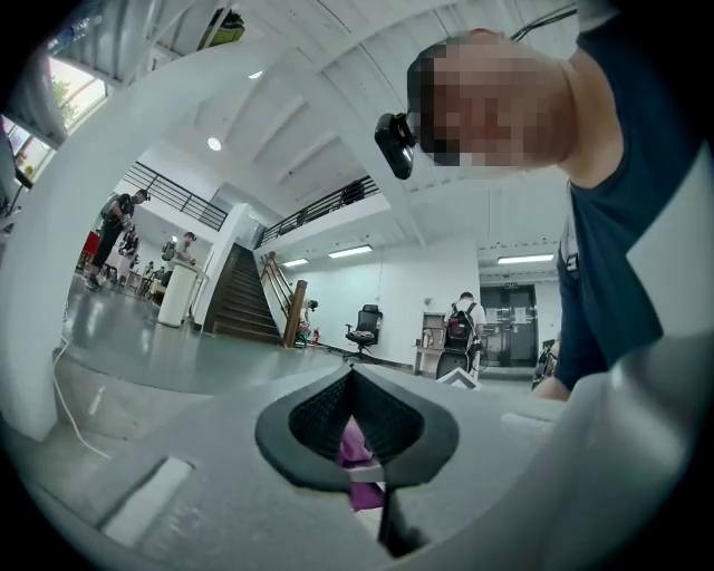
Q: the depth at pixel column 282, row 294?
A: 3.53 m
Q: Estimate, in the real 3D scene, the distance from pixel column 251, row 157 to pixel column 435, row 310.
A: 7.91 m
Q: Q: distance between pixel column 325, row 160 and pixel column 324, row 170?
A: 0.44 m
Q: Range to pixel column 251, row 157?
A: 4.89 m
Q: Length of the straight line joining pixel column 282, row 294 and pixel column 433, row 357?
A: 3.21 m
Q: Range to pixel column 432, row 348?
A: 2.43 m
